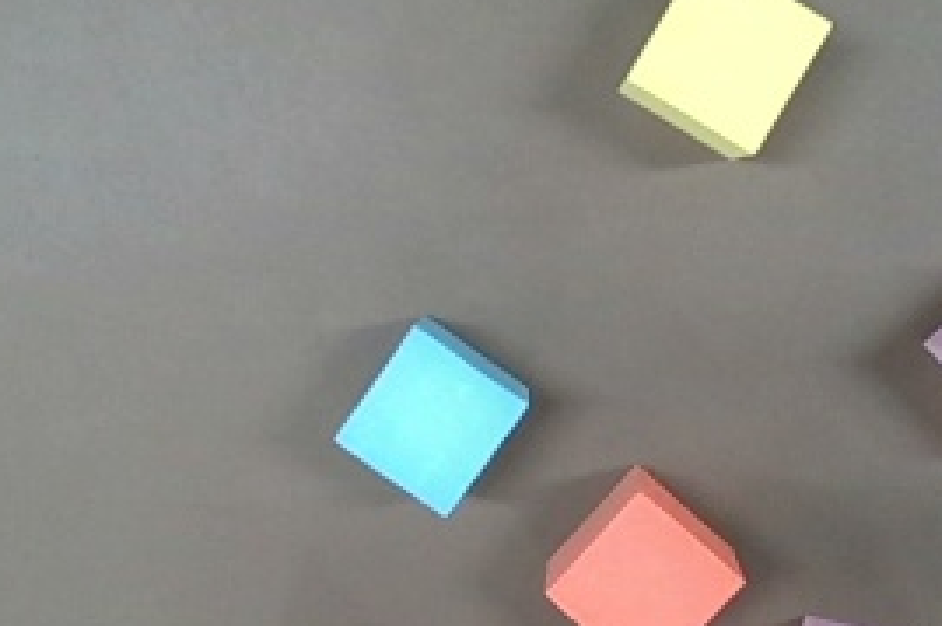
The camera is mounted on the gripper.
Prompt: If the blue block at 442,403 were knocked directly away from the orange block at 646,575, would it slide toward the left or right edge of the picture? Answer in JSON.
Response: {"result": "left"}

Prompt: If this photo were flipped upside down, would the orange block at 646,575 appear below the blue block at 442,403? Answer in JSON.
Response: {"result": "no"}

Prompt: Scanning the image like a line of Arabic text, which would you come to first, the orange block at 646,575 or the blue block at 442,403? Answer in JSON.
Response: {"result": "the orange block"}

